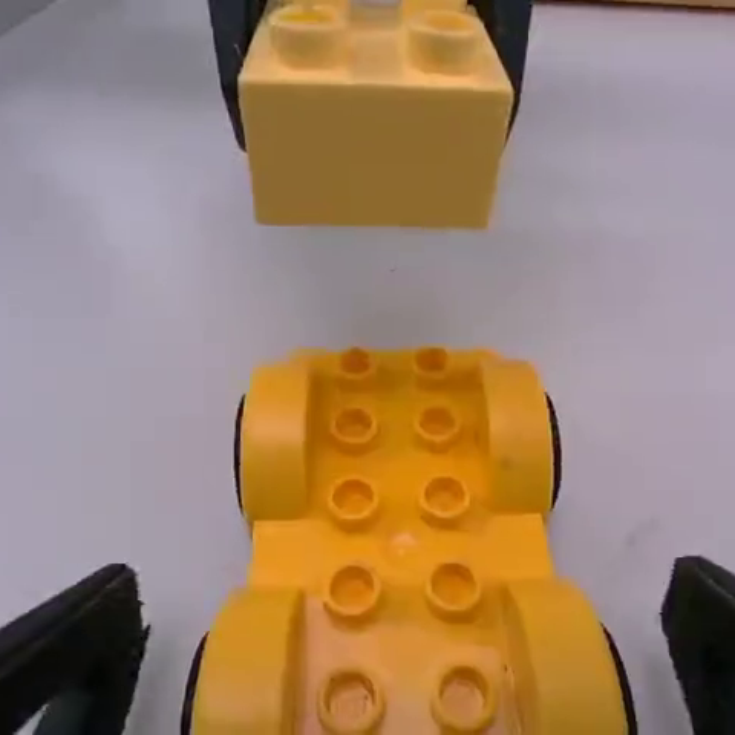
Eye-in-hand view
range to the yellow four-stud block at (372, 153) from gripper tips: 2.6 in
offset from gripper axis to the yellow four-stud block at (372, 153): 0.2 in to the left / 2.6 in up
